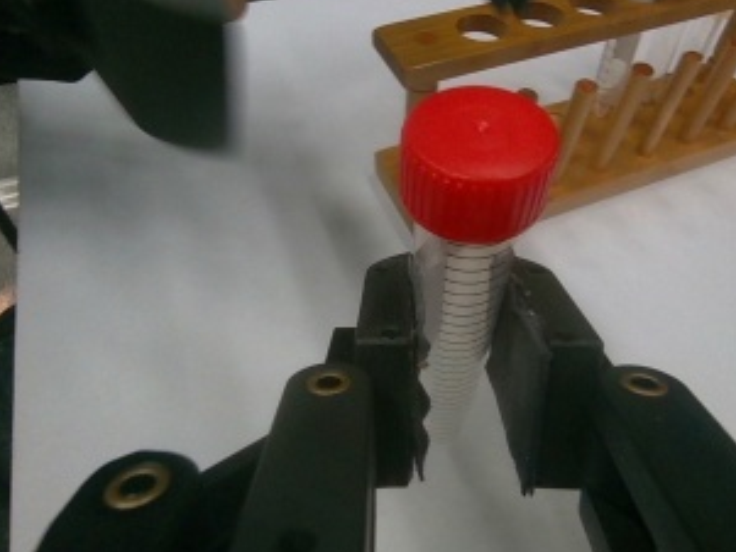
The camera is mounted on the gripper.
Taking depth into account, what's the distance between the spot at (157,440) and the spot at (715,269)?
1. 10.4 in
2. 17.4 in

1.

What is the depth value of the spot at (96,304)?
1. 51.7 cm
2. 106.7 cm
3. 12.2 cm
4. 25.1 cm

4.

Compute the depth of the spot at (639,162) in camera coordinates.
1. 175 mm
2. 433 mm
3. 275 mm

3.

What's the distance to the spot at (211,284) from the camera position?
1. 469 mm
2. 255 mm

2.

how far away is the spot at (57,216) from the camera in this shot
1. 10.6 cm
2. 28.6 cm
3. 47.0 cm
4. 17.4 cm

2.

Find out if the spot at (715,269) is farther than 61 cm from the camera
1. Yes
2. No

2.

